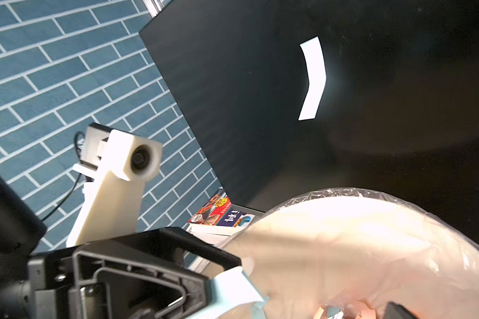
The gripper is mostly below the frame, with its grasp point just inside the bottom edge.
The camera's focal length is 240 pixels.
<question>The black monitor — how much sideways and how much up or down to line up?
A) left by 156 mm, up by 43 mm B) right by 156 mm, up by 43 mm C) left by 156 mm, down by 43 mm D) right by 156 mm, down by 43 mm</question>
<answer>B</answer>
<question>Report the distance the black monitor lies ahead of the fingertips along the gripper's heading.
A) 463 mm B) 132 mm C) 305 mm D) 200 mm</question>
<answer>B</answer>
